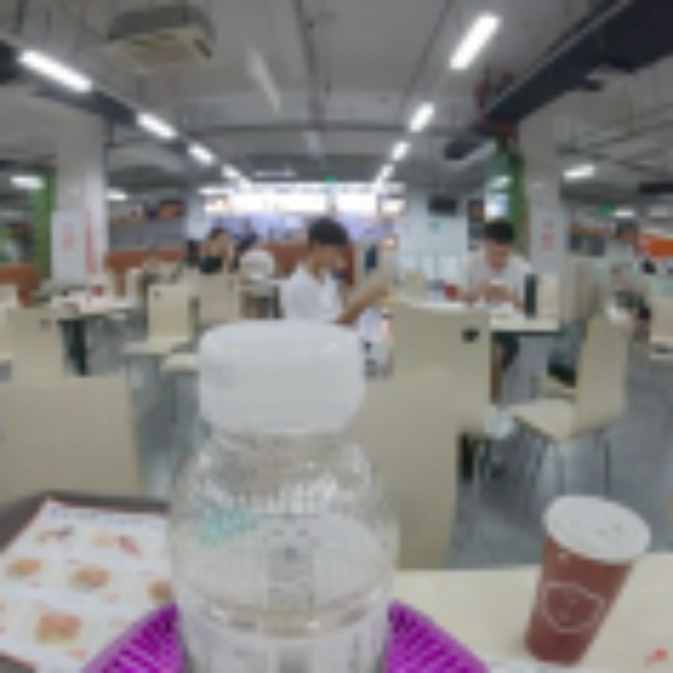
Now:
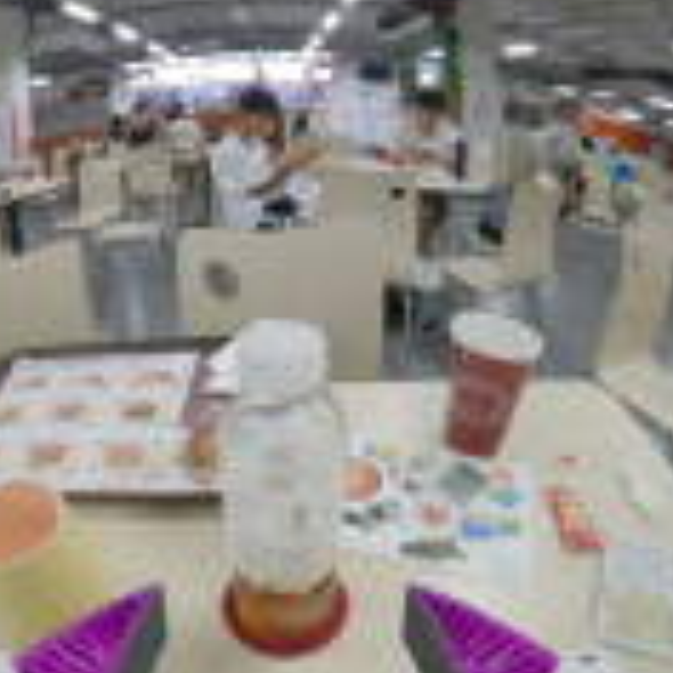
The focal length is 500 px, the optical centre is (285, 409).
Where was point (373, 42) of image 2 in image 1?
[441, 173]
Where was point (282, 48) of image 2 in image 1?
[353, 179]
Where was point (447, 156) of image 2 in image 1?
[517, 293]
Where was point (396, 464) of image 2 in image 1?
out of view
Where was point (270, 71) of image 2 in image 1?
[342, 202]
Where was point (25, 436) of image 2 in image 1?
[38, 598]
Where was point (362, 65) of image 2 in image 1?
[430, 197]
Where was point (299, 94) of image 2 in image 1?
[370, 226]
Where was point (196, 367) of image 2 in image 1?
hidden
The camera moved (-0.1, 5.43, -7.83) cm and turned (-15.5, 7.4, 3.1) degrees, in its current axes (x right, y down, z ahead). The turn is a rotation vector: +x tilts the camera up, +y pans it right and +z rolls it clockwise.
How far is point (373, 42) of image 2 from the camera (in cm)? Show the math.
Match in image 1: (441, 173)
Lens distortion: too large to triangulate
Depth ≈ 614.9 cm
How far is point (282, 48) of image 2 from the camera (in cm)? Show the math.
Match in image 1: (353, 179)
Lens distortion: too large to triangulate
Depth ≈ 634.1 cm
